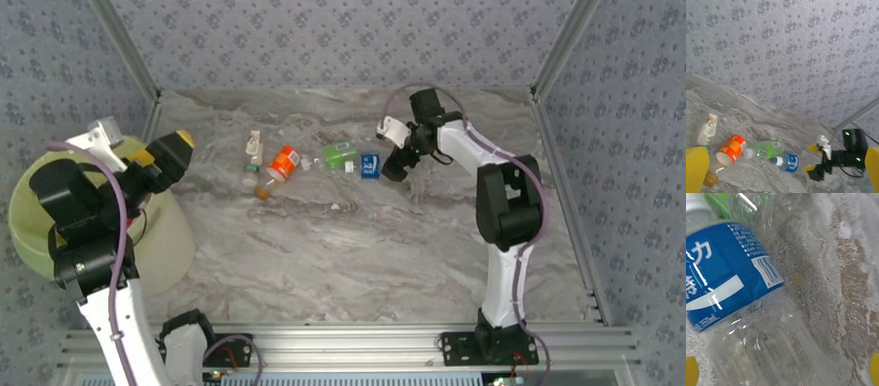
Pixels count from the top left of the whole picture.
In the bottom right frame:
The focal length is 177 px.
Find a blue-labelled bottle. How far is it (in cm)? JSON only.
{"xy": [722, 278], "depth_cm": 8.7}
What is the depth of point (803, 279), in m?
0.16
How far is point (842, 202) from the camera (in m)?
0.17
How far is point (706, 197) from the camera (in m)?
0.11
